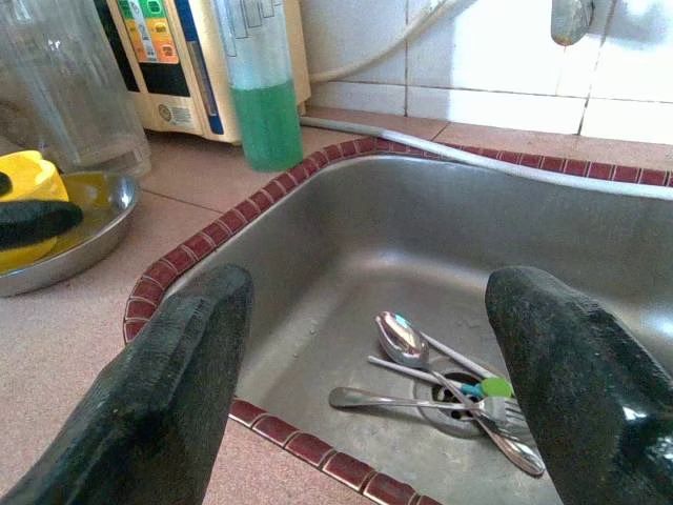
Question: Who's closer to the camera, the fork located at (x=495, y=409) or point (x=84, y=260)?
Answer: The closer one is point (x=84, y=260).

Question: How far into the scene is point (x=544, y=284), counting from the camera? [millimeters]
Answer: The camera is 85 millimeters from point (x=544, y=284).

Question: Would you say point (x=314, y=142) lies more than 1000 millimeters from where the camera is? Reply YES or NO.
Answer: NO

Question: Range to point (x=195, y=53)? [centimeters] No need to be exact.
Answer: Estimated at 40 centimeters.

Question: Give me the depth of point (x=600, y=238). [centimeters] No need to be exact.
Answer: About 38 centimeters.

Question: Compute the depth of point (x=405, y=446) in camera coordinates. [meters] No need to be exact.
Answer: It's about 0.35 meters away.

